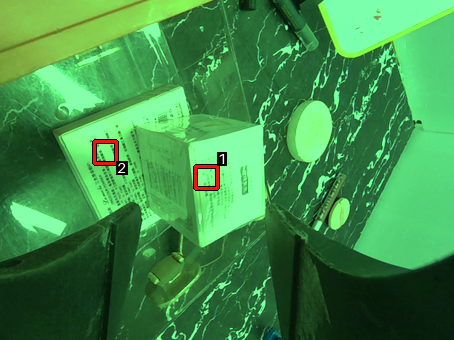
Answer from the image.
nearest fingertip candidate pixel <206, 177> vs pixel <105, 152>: pixel <206, 177>
